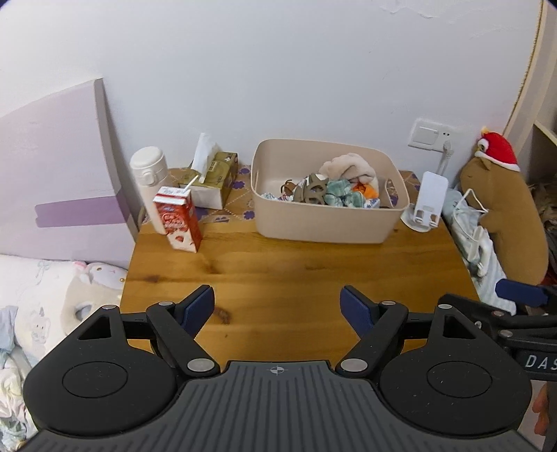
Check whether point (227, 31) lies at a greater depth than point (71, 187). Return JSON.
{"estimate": false}
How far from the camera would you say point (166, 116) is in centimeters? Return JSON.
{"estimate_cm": 54.4}
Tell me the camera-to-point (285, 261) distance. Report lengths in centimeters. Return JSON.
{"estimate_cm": 49.9}
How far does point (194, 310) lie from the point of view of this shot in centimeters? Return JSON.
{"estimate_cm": 11.1}
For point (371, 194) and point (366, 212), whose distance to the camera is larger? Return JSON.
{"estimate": "point (371, 194)"}
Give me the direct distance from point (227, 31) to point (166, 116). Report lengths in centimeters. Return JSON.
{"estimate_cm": 25.5}
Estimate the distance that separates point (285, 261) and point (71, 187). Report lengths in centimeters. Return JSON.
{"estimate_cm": 61.3}
